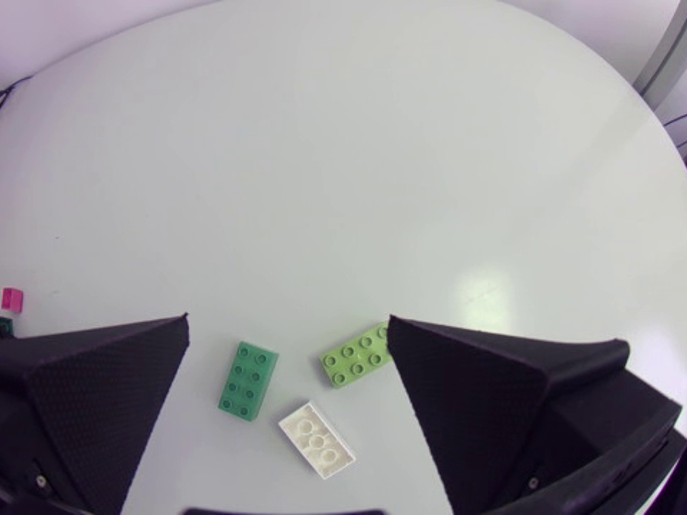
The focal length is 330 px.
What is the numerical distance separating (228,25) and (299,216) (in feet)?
1.249

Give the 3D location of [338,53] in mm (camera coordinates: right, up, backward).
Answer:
(2, 268, -372)

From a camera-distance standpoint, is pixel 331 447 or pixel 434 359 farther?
pixel 331 447

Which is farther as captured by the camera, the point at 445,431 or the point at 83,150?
the point at 83,150

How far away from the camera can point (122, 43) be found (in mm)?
424

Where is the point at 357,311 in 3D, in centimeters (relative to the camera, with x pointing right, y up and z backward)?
(1.2, -4.6, -27.9)

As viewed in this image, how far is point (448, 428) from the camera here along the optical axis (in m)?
0.078

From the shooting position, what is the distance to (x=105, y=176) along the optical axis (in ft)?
1.080

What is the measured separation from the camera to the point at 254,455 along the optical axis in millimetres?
243

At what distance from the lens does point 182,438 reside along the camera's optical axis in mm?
245

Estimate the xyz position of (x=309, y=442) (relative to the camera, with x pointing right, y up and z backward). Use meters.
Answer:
(-0.021, -0.147, -0.228)

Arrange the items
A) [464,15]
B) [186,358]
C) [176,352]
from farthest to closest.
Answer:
[464,15] → [186,358] → [176,352]

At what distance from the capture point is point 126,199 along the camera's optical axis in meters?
0.317

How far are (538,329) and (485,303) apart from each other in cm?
6.6

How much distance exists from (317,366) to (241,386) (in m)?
0.066

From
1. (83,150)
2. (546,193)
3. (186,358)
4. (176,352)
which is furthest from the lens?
(83,150)

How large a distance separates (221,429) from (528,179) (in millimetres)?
399

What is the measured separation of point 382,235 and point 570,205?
0.230 meters

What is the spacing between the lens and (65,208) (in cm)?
31.8

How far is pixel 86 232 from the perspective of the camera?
30.7 cm

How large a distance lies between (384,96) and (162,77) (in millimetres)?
327

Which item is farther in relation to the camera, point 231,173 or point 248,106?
point 248,106

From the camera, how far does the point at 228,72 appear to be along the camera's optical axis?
37.0cm
